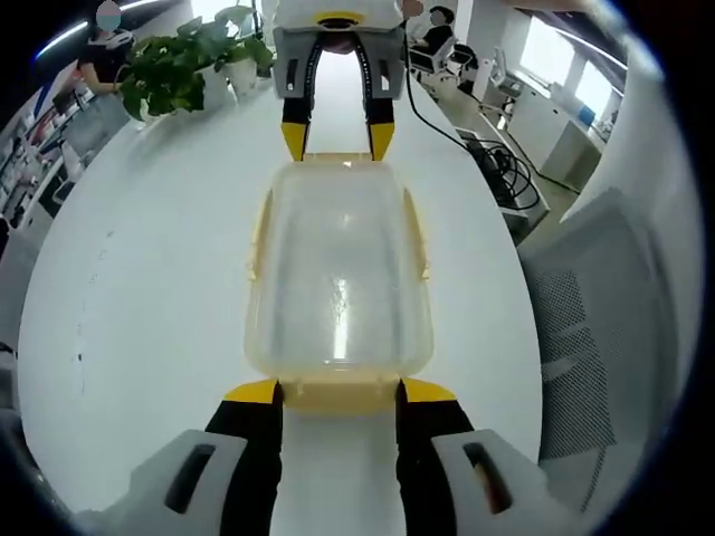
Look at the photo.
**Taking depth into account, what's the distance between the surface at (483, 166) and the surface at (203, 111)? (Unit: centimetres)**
Around 71.7 cm, point to point.

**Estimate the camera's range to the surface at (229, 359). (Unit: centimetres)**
Somewhere near 17.8 cm.

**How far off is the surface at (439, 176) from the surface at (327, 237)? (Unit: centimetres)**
Roughly 19.8 cm in a straight line.

